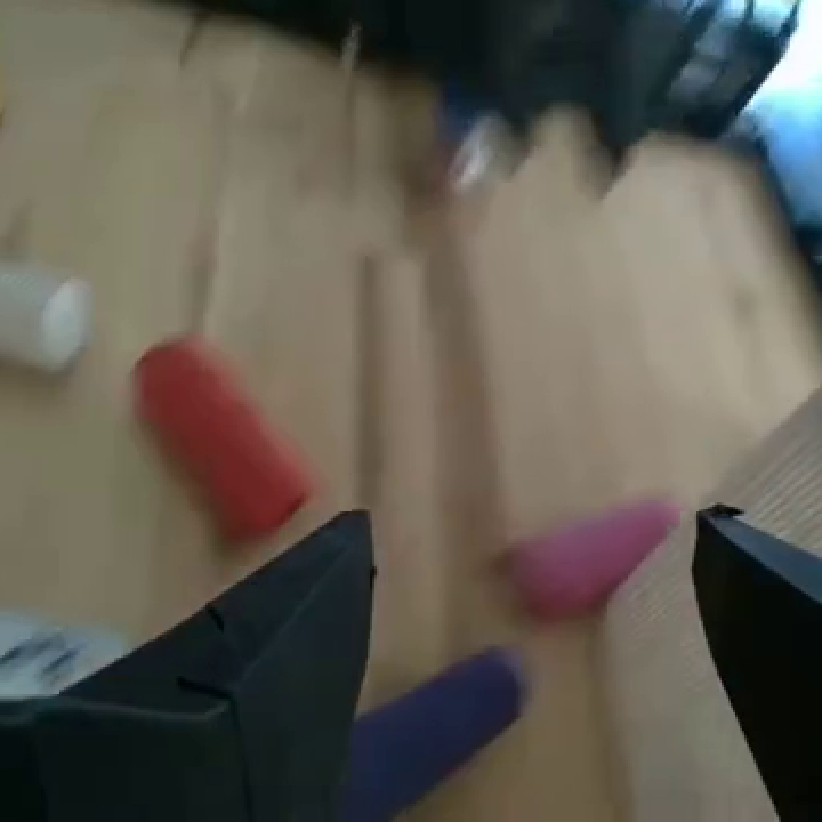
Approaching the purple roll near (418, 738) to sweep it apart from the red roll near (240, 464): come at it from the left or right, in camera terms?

Left.

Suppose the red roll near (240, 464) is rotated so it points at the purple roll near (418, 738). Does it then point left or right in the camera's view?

Right.

